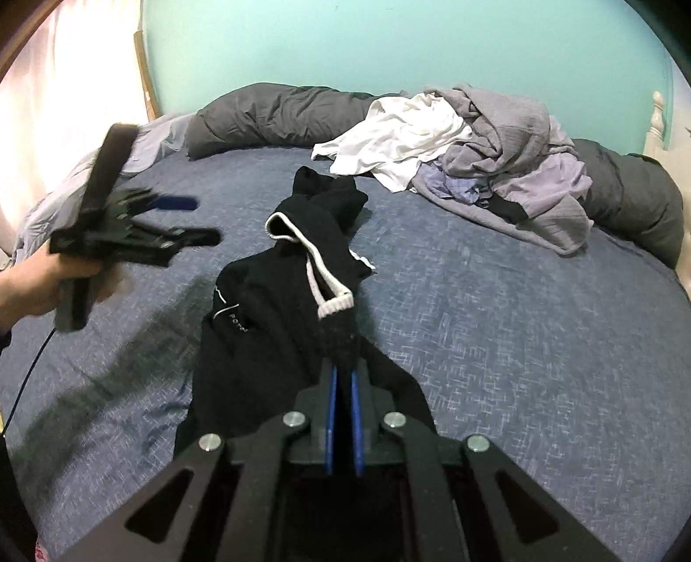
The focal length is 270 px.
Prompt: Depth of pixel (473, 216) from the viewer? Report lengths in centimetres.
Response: Around 45.6 cm

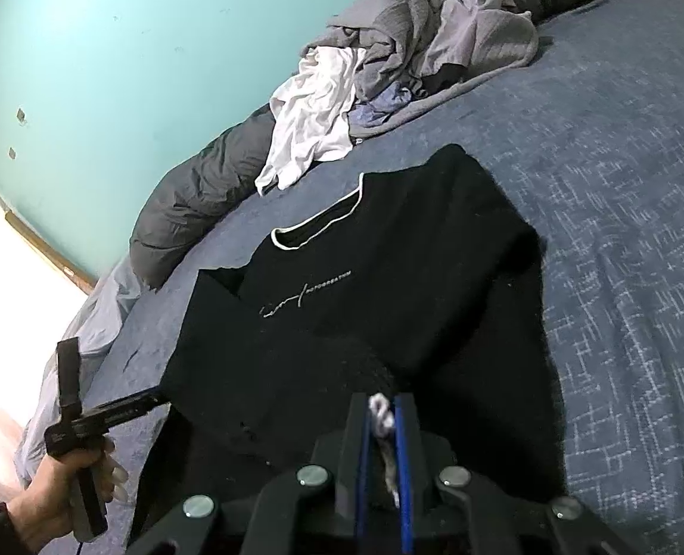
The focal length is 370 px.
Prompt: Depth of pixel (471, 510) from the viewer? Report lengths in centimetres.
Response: Around 6.0 cm

